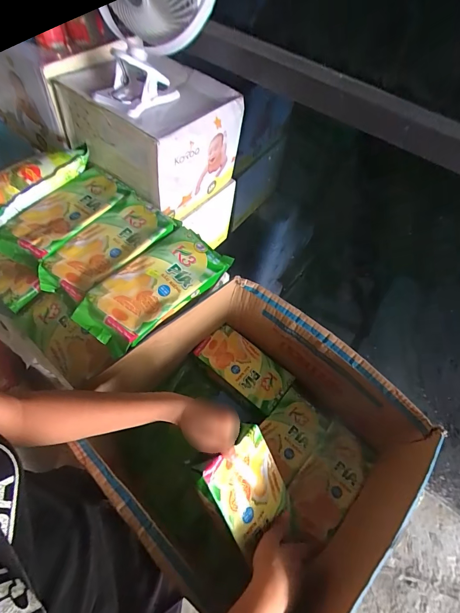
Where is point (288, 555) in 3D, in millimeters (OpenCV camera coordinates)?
(77, 327, 428)

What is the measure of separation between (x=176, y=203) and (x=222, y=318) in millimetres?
263

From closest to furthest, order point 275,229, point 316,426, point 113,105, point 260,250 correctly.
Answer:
point 113,105
point 316,426
point 275,229
point 260,250

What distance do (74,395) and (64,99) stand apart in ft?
1.612

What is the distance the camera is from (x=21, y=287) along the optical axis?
576 mm

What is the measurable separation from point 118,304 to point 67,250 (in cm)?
13.4

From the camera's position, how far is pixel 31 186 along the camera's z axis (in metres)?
0.565

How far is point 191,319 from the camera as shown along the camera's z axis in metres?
0.594

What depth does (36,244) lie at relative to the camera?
528mm

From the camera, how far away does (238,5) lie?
1.431 ft

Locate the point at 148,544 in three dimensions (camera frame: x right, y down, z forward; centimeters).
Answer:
(-9.9, 29.1, 39.9)

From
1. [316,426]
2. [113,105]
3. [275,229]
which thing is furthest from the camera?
[275,229]

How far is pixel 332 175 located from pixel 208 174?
0.322 m

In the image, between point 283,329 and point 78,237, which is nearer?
point 78,237

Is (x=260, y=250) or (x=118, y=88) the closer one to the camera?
(x=118, y=88)

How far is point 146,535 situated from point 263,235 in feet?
3.000

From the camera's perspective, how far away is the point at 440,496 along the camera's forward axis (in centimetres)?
120.6

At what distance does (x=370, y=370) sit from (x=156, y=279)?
389mm

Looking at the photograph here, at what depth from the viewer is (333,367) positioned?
1.982 feet

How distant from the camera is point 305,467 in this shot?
620mm

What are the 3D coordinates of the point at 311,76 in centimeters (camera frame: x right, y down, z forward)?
(12.1, -34.0, 48.1)

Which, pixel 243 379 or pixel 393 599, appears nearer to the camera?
pixel 243 379

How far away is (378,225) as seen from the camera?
40.12 inches
